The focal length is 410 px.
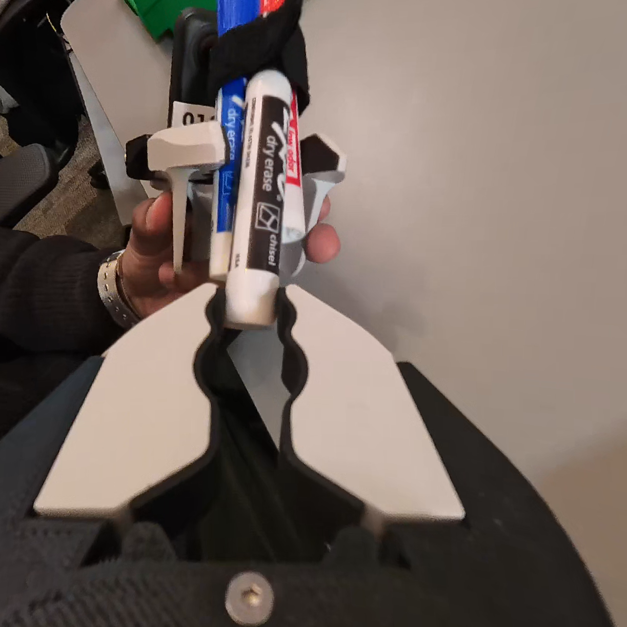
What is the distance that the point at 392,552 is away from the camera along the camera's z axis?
0.217 ft

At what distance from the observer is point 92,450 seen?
0.222 feet

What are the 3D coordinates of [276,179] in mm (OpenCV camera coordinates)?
(-14, -45, 139)

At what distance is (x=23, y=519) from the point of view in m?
0.06

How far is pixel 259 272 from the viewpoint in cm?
13.2

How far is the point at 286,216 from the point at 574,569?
126 mm

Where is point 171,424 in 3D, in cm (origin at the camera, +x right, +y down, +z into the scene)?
(-2.8, 2.1, 7.5)

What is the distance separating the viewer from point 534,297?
0.25 meters

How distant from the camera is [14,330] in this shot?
0.30 metres

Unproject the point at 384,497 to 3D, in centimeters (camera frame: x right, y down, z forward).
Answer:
(1.0, 3.0, 6.9)

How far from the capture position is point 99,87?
1.473 ft

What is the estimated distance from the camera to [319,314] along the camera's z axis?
0.376 ft

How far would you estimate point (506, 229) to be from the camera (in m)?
0.26

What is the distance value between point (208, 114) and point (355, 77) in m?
0.14
